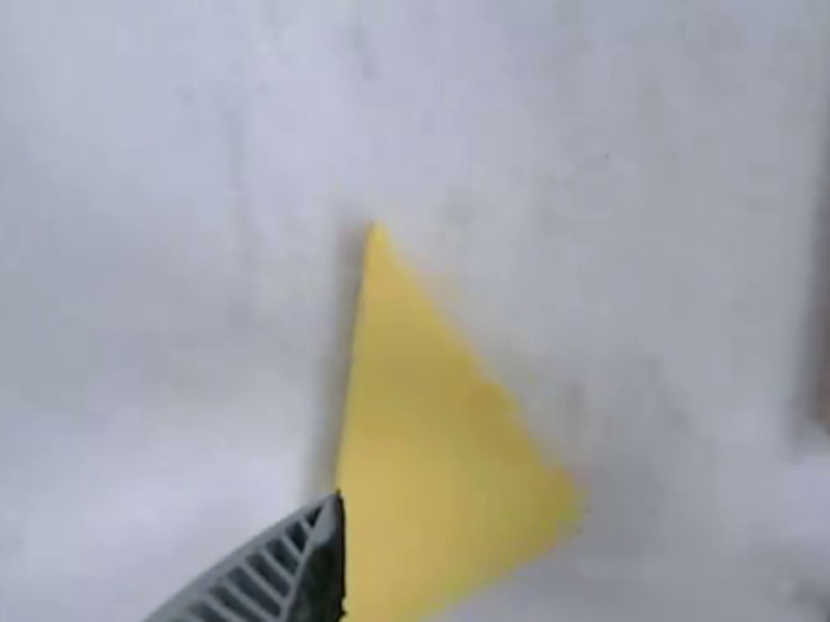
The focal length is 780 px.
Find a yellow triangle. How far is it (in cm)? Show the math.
Location: (456, 499)
Edge pixels: (338, 452), (564, 471)
Apparent size = √((564 - 338)² + (471 - 452)²) = 227 px
Physical size ≈ 4.3 cm
Depth = focal length · physical size / apparent size = 780 · 4.3 / 227 = 14.8 cm
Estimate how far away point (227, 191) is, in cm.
12.7
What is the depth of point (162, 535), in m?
0.15
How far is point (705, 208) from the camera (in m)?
0.13
